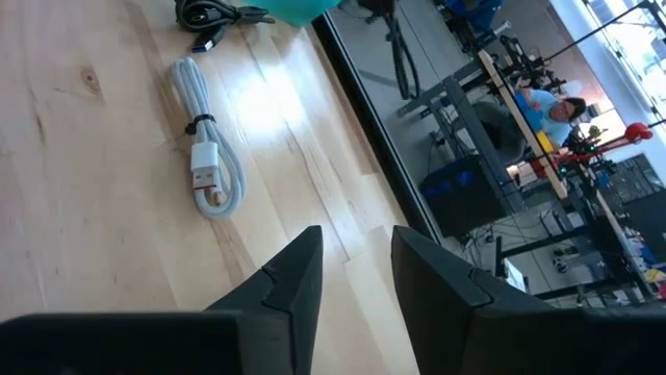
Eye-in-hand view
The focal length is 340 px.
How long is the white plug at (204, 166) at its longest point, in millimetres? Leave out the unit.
26

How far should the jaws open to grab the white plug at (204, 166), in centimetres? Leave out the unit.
1.6

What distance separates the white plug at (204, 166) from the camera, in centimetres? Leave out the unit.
18.7

